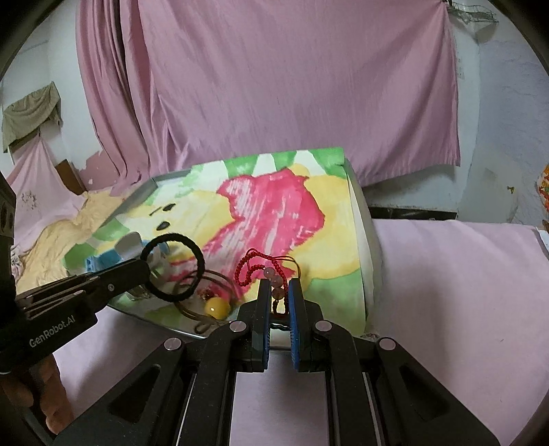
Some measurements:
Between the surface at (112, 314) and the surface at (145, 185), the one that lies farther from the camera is the surface at (145, 185).
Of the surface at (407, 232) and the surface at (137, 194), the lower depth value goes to the surface at (407, 232).
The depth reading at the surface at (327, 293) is 15.2 cm.
